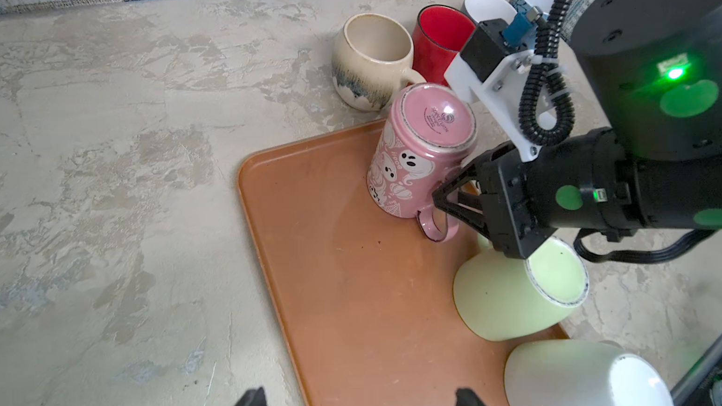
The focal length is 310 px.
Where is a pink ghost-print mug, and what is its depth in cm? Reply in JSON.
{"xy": [426, 141], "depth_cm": 26.6}
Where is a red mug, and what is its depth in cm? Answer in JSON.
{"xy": [442, 30], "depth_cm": 44.8}
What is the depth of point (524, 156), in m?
0.205
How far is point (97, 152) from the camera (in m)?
0.335
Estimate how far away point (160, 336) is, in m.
0.273
